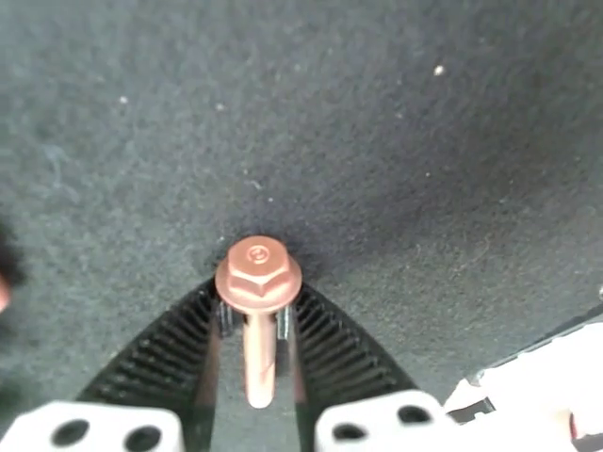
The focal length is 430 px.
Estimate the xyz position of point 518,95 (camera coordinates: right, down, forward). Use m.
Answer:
(0.059, -0.032, 0.113)

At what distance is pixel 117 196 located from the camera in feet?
0.356

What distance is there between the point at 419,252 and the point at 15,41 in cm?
12.3

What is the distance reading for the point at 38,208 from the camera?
0.106m

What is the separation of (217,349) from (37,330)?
0.212ft

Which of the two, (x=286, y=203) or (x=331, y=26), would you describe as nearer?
(x=331, y=26)

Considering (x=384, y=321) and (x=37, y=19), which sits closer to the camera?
(x=37, y=19)

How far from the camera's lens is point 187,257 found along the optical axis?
0.126 m

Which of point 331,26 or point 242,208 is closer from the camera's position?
point 331,26

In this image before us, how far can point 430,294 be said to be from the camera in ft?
0.526

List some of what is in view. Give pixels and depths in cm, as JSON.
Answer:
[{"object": "bench", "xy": [396, 123], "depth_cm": 11.1}, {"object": "copper bolt", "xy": [259, 273], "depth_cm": 10.8}]

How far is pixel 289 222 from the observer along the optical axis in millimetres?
125

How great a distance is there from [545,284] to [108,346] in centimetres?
16.5

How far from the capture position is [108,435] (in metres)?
0.069

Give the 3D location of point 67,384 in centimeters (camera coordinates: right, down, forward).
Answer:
(-7.9, 5.8, 15.2)

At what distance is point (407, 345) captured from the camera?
18.0cm

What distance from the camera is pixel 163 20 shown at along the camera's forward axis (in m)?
0.084

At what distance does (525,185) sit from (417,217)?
3.5 centimetres
